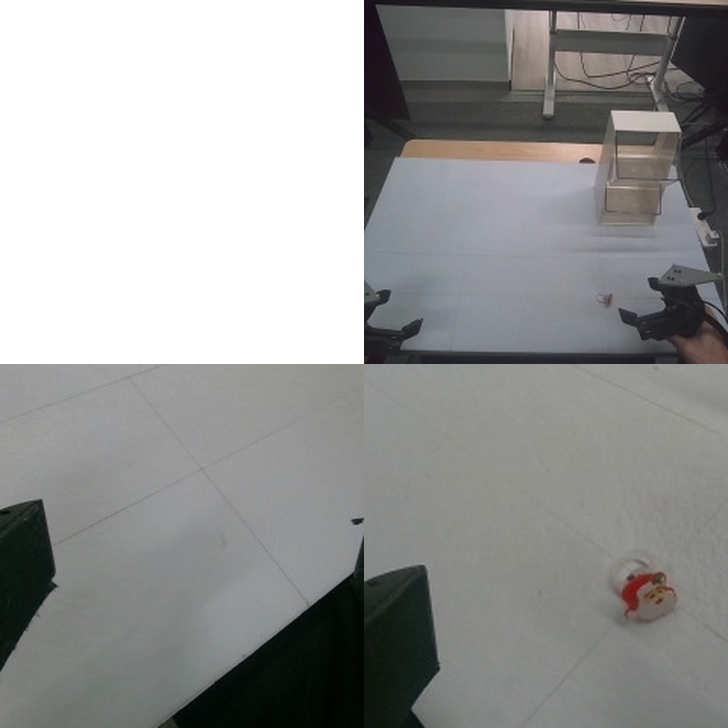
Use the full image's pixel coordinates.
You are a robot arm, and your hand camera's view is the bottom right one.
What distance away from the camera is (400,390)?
1.047 feet

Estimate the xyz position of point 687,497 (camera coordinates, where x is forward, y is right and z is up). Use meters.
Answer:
(0.210, 0.071, 0.024)

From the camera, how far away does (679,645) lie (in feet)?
0.570

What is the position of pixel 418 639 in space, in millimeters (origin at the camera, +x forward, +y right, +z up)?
(87, -24, -18)

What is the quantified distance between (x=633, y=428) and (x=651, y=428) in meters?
0.010

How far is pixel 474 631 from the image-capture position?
205 millimetres

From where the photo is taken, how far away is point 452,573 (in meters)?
0.226

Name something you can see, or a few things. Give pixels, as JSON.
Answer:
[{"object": "Santa ring", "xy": [643, 591]}]

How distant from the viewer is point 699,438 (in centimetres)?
22.7

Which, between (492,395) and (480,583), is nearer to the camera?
(480,583)

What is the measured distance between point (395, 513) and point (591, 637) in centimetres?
13.9

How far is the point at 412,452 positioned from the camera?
0.925 feet

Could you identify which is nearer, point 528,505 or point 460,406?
point 528,505

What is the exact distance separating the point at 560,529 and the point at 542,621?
4.9 centimetres

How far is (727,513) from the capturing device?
199 mm

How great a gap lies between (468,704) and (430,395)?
21.3 cm

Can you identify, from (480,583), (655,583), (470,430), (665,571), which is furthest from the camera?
(470,430)

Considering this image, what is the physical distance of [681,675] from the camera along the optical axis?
168 mm
